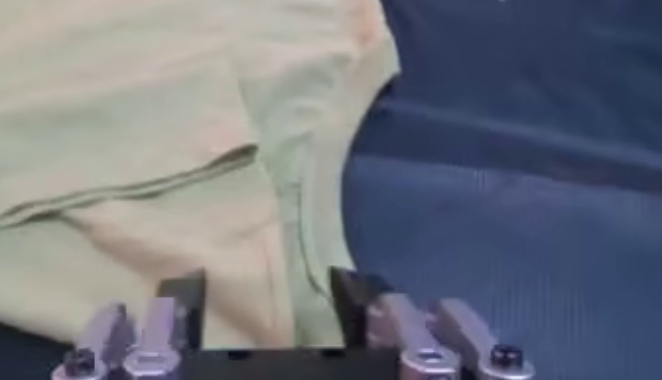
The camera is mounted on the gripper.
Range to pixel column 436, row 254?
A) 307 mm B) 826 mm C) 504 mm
A)
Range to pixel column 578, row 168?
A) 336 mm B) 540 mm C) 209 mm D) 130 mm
A)
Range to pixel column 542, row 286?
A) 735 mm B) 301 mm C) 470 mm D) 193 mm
B)
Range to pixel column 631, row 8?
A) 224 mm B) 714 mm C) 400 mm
C)
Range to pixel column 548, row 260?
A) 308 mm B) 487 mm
A)
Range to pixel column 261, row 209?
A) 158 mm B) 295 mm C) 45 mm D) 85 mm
B)
